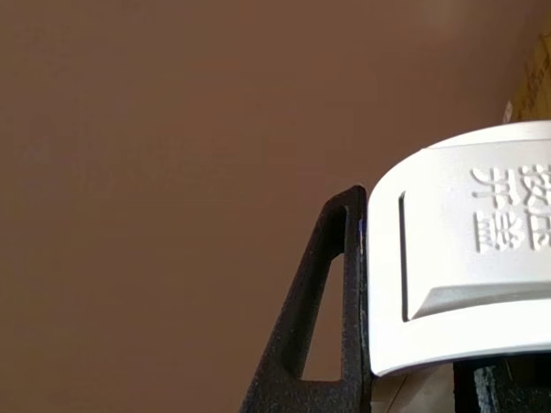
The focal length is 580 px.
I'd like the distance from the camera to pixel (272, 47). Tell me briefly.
Pixel (272, 47) sits about 49.3 centimeters away.
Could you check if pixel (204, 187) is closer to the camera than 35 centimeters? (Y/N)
N
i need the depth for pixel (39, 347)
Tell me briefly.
Close to 52.9 centimeters.
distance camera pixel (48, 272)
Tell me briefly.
About 51.8 centimeters from the camera.
